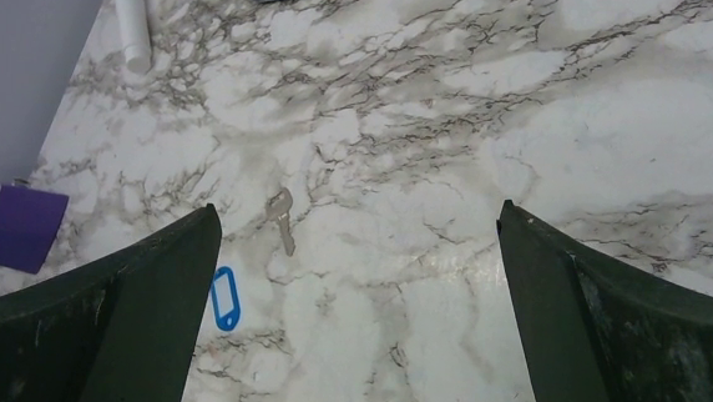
How far forward until the jaws are level with the small blue oblong tag seen at (227,306)? I need it in metres. Digits only. 0.064
Distance from the jaw tips to the pale metal key seen at (279,206) along the approach axis? I need it in metres. Digits only. 0.122
I need to line up with the small blue oblong tag seen at (227,306). How far sideways? I need it in metres. 0.103 to the left
